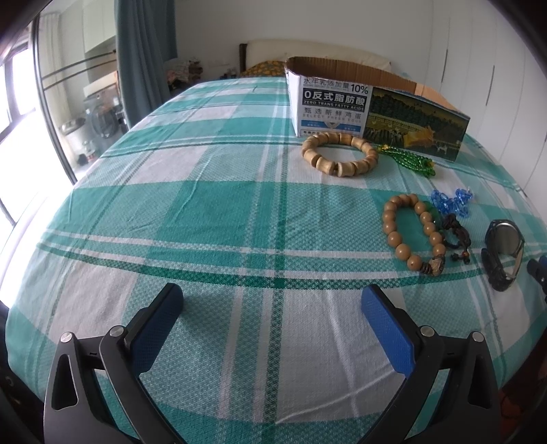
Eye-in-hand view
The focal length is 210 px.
The camera is separated from the spot at pixel (238, 152) by 22 centimetres.
The z-distance from the camera to the spot at pixel (323, 393) is 7 centimetres.
The bedspread at pixel (212, 212) lies at roughly 16 centimetres from the camera.
From the look of it, the cardboard box at pixel (342, 102) is 20 centimetres from the camera.
Seen from the camera, of the spot at pixel (391, 65) and the spot at pixel (348, 249) the further one is the spot at pixel (391, 65).
Comparing the spot at pixel (408, 197) with the spot at pixel (278, 90), the nearer to the camera is the spot at pixel (408, 197).
The z-distance from the camera to the spot at pixel (133, 288) is 11 centimetres.
